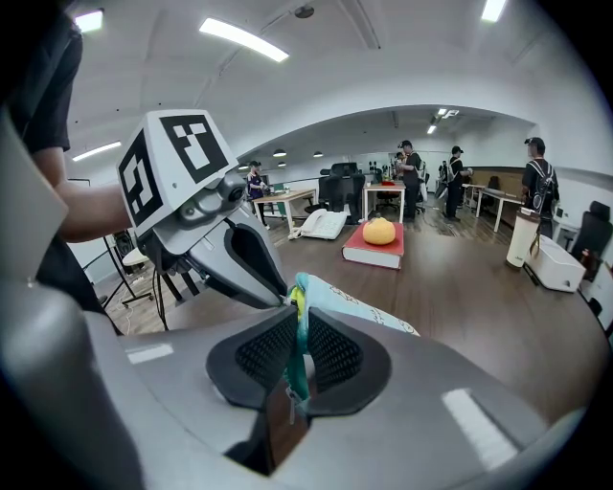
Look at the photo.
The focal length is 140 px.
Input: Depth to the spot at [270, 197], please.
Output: Around 2805 mm
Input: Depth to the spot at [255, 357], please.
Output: Around 63 mm
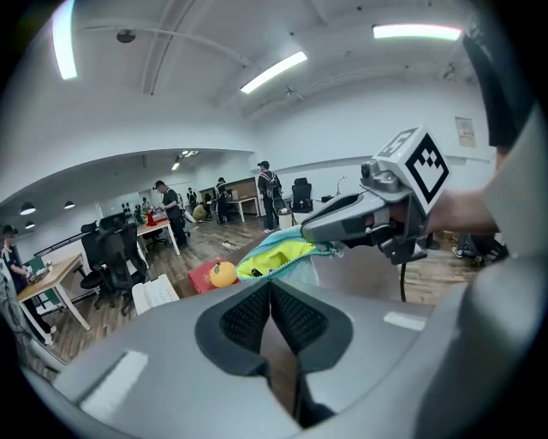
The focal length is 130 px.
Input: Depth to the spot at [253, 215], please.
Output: Around 4970 mm
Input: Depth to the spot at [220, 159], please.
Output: Around 4820 mm
